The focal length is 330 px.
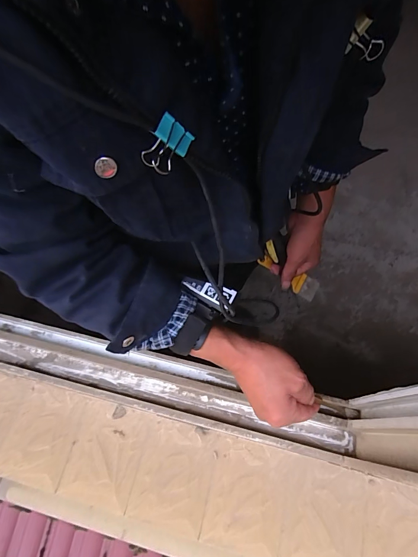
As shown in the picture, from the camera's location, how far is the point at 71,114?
19.5 cm

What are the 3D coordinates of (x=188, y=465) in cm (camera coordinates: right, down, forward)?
(-2.8, 25.3, 44.7)

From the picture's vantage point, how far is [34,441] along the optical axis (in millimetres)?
466

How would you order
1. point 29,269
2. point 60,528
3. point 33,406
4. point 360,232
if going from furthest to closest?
1. point 360,232
2. point 60,528
3. point 33,406
4. point 29,269

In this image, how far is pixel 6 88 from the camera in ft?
0.58

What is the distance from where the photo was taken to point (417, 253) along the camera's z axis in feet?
4.51

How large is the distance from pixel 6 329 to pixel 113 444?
25.1 centimetres

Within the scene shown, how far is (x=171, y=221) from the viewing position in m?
0.32

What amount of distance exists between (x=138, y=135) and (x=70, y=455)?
1.449 ft

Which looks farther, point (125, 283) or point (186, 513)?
point (186, 513)

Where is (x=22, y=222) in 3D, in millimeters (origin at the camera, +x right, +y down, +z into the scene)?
(-155, -46, 273)

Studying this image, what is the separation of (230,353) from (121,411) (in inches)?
8.48

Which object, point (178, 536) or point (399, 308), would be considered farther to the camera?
point (399, 308)

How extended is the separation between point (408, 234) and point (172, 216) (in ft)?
4.63

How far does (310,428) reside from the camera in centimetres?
45.4

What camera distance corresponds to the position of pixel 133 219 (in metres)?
0.29

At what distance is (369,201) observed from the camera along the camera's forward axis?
1.53 m

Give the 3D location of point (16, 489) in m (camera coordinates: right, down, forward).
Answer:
(-0.277, 0.304, 0.475)

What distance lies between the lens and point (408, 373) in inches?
46.03

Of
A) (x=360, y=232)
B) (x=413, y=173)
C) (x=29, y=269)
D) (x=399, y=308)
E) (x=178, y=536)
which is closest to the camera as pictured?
(x=29, y=269)

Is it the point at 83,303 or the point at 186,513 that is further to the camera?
the point at 186,513

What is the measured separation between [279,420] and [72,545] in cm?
104.1

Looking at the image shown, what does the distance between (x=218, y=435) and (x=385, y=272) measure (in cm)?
115.4
